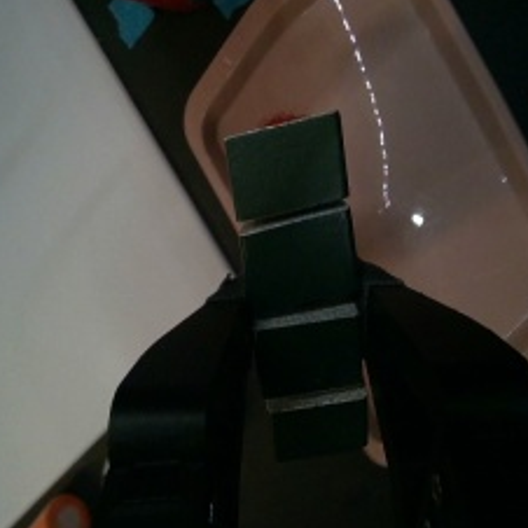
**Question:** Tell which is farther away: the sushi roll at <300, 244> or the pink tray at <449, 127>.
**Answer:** pink tray

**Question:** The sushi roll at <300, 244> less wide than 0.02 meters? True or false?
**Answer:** false

